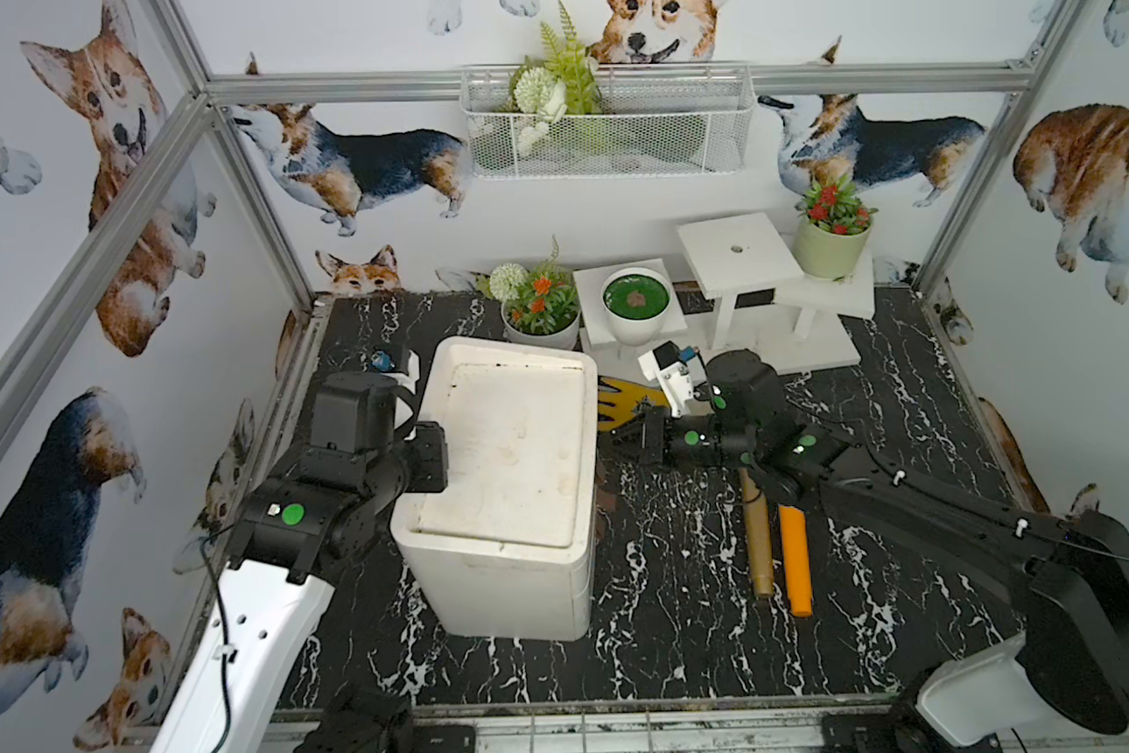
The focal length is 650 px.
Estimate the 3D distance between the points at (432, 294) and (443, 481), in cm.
68.8
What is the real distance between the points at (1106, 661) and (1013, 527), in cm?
9.5
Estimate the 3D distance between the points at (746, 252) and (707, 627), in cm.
53.0
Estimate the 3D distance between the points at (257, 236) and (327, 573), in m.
0.82
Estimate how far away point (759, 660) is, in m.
0.83
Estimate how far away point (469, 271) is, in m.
1.25
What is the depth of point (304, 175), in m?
1.07
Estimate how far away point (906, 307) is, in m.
1.23
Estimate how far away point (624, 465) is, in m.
0.74
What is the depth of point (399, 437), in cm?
64.7
